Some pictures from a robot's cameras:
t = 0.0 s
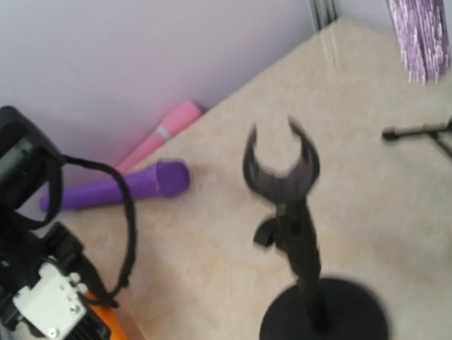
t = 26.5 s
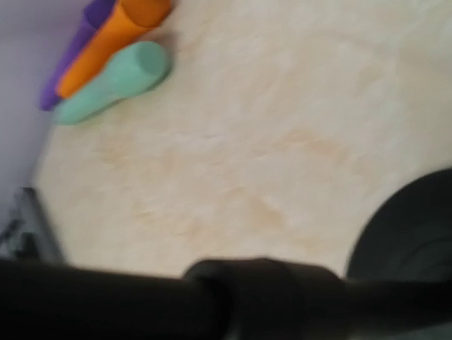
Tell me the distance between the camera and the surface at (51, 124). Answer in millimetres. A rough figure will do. Roughly 590 mm.
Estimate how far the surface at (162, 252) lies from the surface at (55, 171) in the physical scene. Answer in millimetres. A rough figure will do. Roughly 281 mm.
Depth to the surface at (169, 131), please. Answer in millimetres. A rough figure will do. Roughly 353 mm.
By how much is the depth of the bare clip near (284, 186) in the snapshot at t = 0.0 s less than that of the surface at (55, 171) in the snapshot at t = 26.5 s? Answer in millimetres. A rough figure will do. 314 mm.
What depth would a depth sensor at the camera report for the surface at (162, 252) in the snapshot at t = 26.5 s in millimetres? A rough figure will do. Roughly 327 mm.
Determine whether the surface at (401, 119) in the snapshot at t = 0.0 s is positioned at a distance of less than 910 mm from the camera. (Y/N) Y.
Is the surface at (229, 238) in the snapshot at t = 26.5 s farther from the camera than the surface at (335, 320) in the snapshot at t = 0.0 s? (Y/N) N.
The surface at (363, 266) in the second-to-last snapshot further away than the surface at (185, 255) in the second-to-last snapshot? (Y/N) N.
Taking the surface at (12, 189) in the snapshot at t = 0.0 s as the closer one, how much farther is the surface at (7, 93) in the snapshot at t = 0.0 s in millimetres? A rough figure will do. Roughly 194 mm.
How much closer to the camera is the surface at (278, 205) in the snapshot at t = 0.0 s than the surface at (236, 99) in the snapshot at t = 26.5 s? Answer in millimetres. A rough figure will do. 85 mm.
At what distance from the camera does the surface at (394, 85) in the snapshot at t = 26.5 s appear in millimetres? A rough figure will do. Roughly 207 mm.
